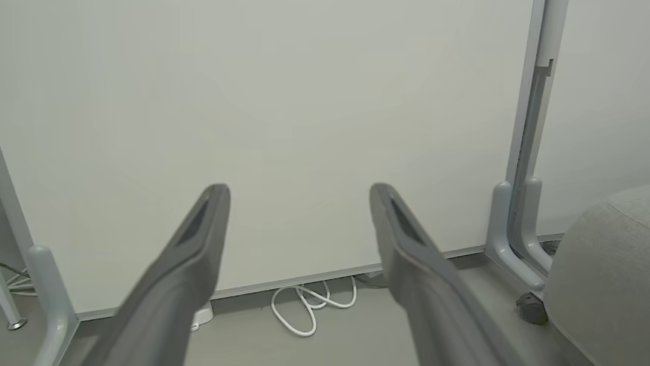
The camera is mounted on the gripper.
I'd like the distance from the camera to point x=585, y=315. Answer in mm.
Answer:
553 millimeters
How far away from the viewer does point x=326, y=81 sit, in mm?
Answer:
650 millimeters
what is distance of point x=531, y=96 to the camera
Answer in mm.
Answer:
767 millimeters
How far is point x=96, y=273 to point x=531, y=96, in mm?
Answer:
949 millimeters
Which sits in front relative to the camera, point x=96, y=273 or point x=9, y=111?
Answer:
point x=9, y=111
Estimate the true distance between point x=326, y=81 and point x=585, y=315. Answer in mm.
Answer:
544 millimeters
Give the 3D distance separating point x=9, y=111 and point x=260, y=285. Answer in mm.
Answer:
555 millimeters
